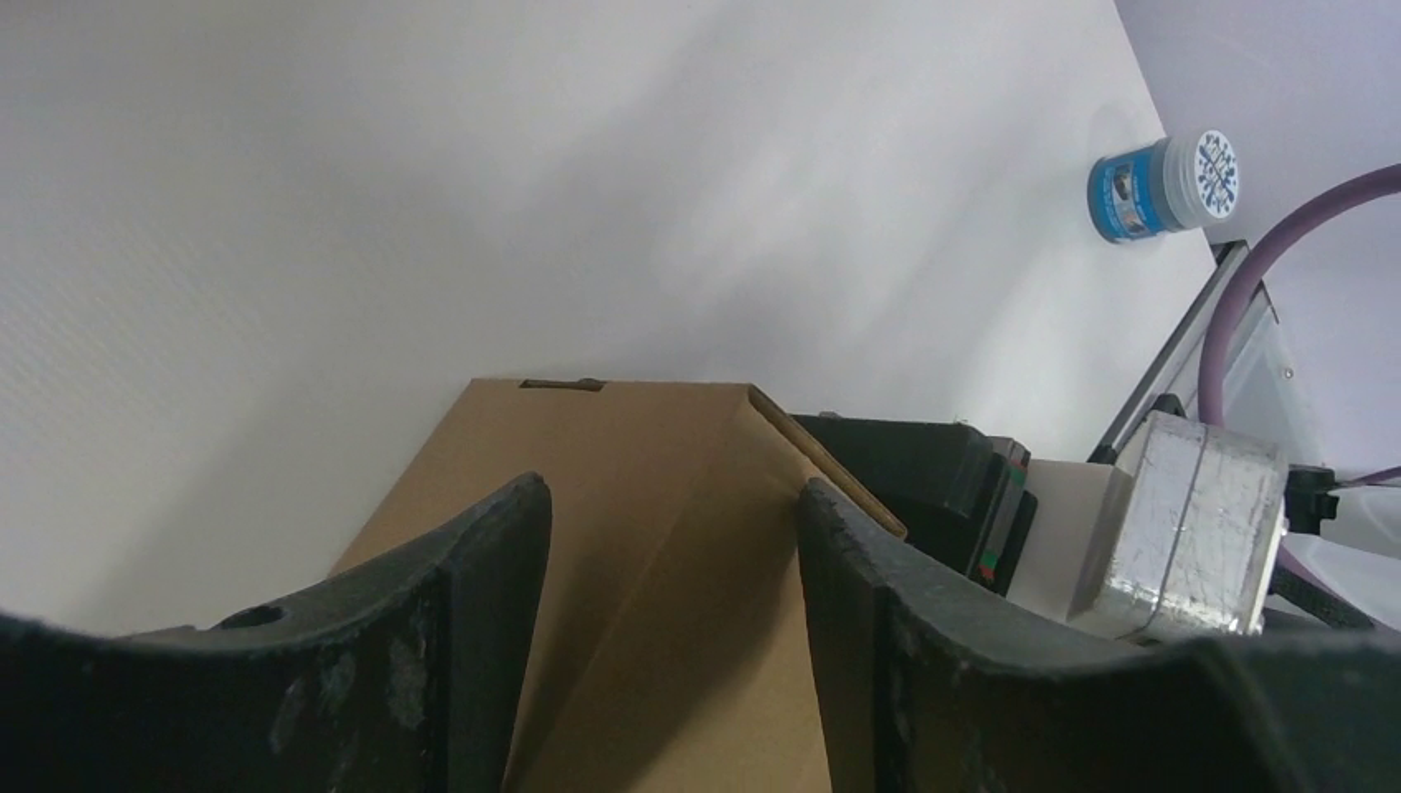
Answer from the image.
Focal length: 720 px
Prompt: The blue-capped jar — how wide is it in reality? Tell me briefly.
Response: Just about 0.058 meters.

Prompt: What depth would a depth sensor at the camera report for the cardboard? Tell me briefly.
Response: I'd say 0.127 meters.

